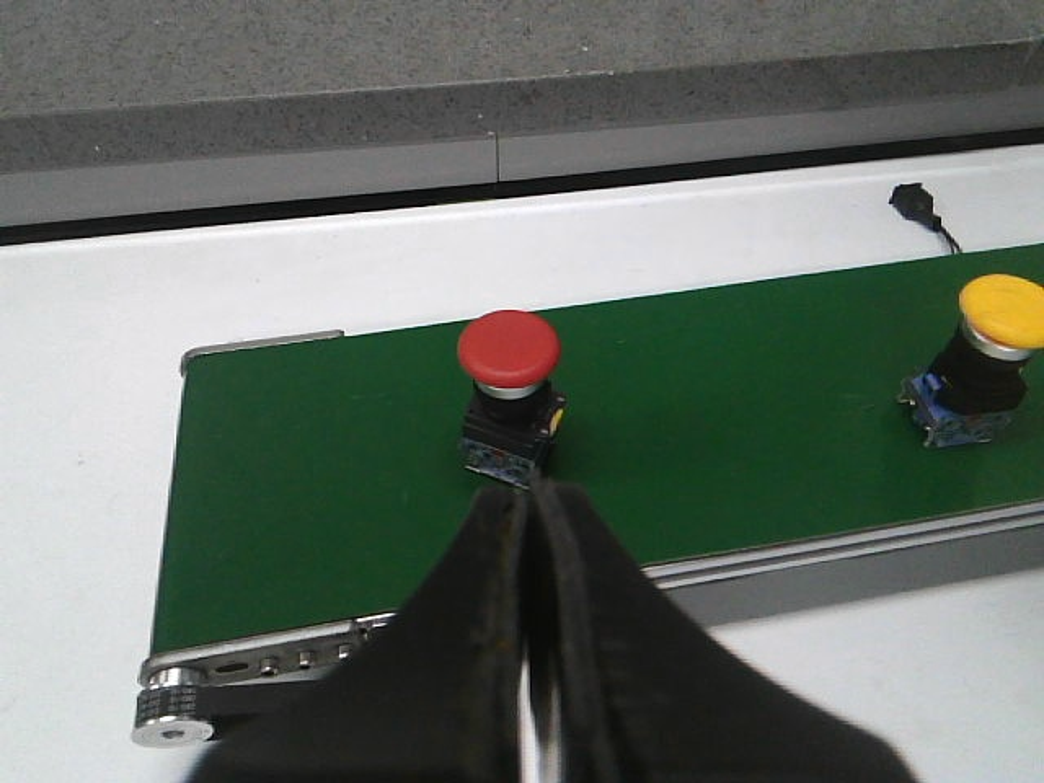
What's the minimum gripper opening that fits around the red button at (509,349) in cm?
3.8
